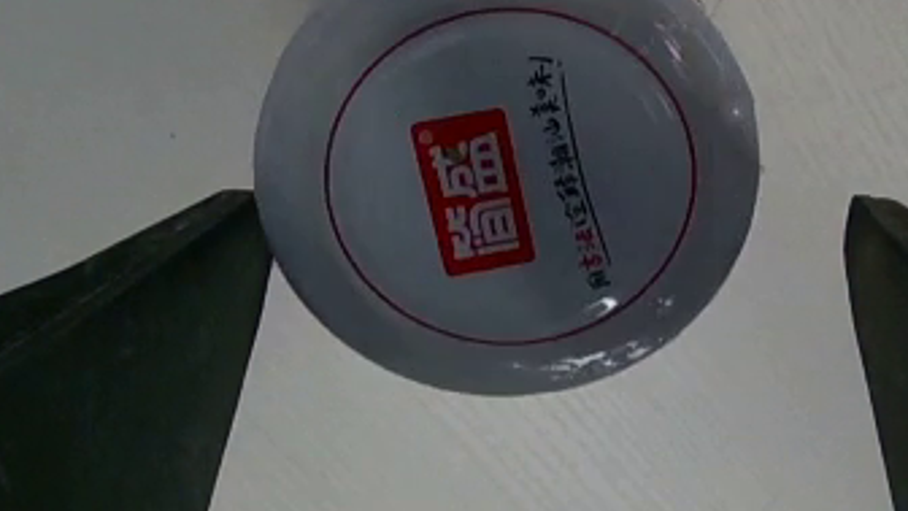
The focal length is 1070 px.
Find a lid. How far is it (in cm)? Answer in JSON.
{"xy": [512, 168], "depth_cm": 12.4}
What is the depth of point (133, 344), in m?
0.108
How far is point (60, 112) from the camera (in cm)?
21.9
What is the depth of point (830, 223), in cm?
24.0
